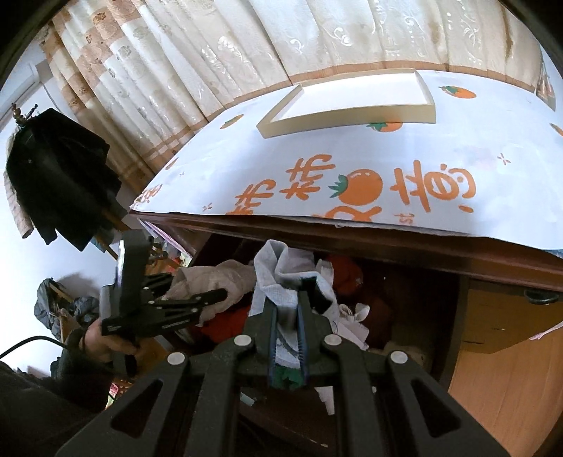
What's the depth of the spot at pixel 422,164 in this frame in cm?

About 18.8 cm from the camera.

Is the flat cream tray near 348,102 nearer the camera than the spot at pixel 444,353, or is it the reverse?

I'd say the spot at pixel 444,353.

checking depth order, the spot at pixel 188,225 or the spot at pixel 244,414 nearer the camera?

That's the spot at pixel 244,414.

Could you work out the distance between the spot at pixel 390,191 and the spot at pixel 187,164 in cm?

Just about 49.4 cm.

Tell which is farther away: the spot at pixel 187,164 or the spot at pixel 390,191.

The spot at pixel 187,164 is more distant.

